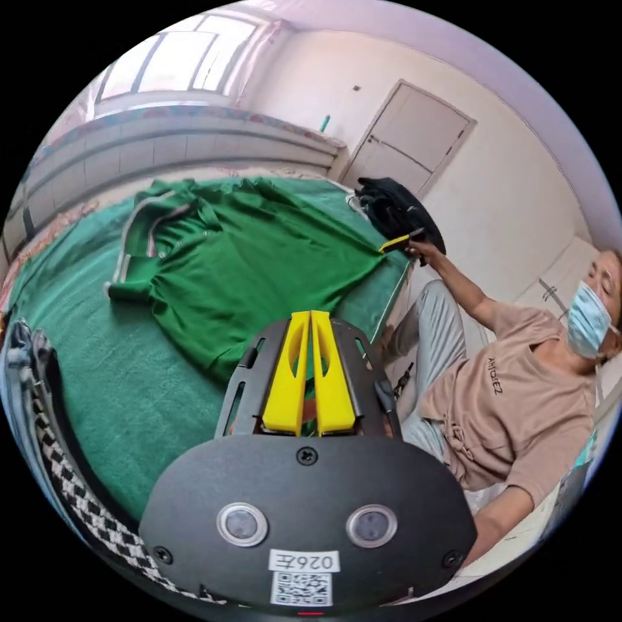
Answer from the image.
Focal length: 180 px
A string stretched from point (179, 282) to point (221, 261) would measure nine centimetres.
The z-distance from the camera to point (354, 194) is ninety-two centimetres.
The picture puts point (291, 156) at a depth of one hundred fifty-three centimetres.
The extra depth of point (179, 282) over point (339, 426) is twenty centimetres.
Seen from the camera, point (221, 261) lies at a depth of thirty-one centimetres.
